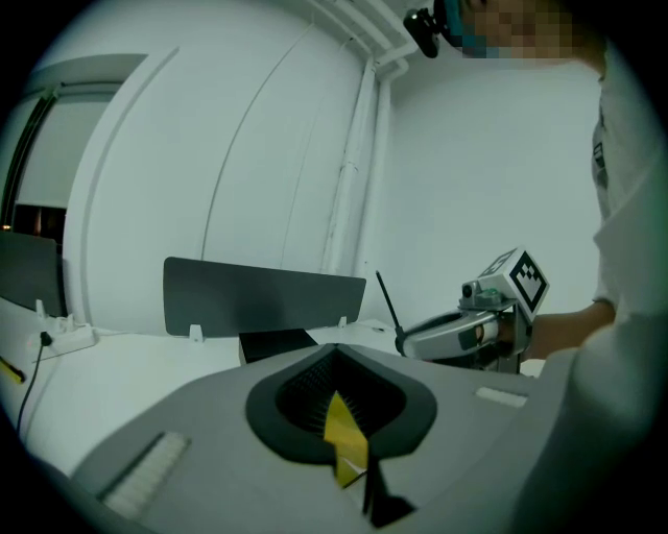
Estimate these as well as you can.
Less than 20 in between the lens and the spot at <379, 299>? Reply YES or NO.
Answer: NO
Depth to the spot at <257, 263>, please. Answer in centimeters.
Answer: 58.1 cm
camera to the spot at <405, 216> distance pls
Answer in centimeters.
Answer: 89.8 cm
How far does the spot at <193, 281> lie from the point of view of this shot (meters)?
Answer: 0.352 m
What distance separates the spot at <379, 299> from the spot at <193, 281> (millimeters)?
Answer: 920 mm
